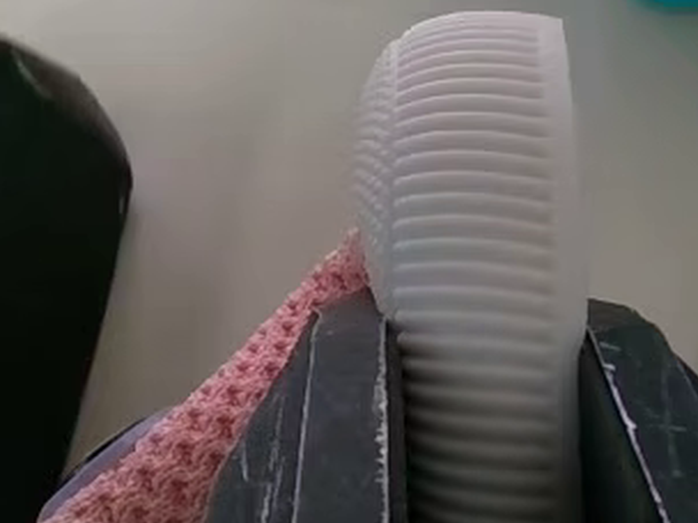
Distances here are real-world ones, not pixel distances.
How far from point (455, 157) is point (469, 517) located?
3.2cm

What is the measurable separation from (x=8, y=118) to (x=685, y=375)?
181mm

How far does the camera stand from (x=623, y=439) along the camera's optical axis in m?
0.065

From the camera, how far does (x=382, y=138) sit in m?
0.090

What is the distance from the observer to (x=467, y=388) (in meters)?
0.075

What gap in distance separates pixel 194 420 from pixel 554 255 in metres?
0.051

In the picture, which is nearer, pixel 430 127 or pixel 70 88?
pixel 430 127

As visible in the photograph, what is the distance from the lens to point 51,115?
8.91 inches

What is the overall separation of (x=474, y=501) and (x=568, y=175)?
3.0 centimetres

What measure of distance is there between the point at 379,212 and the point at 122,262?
0.158 meters

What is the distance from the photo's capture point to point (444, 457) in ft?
0.247

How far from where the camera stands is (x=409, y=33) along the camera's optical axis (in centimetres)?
9.6

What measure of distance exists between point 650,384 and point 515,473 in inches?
0.53

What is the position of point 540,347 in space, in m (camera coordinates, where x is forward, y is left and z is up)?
(0.075, -0.016, -0.007)

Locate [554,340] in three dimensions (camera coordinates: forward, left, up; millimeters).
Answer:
(76, -17, -7)

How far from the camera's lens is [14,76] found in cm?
21.5

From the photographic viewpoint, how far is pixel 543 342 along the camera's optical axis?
0.075 meters

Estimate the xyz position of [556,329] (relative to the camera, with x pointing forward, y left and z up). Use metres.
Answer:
(0.076, -0.018, -0.006)

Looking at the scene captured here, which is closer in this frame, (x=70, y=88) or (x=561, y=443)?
(x=561, y=443)

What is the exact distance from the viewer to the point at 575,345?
7.6 cm
